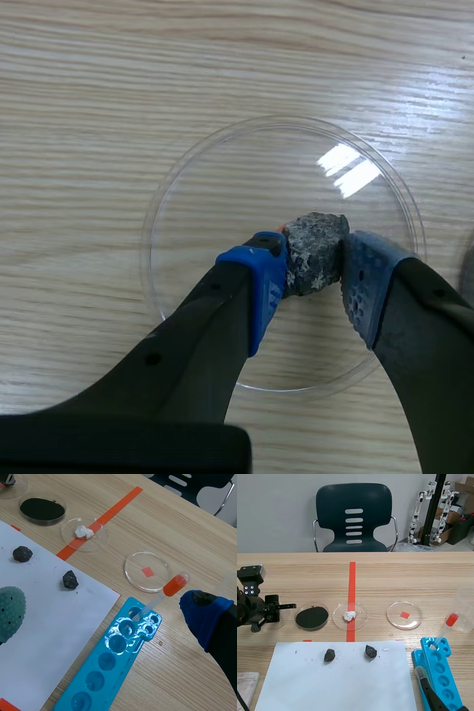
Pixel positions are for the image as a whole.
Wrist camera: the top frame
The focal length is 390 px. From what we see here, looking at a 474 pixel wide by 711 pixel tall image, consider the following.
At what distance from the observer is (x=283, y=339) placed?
0.421 ft

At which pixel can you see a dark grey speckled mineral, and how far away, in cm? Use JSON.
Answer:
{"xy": [316, 252], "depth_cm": 13.7}

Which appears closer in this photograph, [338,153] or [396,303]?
[396,303]

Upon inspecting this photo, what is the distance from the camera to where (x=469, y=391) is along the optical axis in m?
0.076

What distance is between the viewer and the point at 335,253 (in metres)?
0.140

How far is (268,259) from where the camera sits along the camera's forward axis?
121 mm

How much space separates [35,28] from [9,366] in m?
0.117

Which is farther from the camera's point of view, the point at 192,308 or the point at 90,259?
the point at 90,259

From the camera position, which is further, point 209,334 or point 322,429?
point 322,429

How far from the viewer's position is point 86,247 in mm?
136

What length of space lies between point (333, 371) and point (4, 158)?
133 mm

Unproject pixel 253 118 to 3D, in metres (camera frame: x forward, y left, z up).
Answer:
(0.135, -0.006, 0.041)

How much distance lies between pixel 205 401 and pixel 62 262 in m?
0.076

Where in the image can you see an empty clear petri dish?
[183,189]

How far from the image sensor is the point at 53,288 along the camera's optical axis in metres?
0.136

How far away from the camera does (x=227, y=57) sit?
0.448 ft

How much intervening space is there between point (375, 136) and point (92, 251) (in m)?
0.104

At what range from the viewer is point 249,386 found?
0.420 feet

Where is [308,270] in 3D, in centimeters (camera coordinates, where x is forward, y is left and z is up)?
(13.7, -2.6, -1.2)
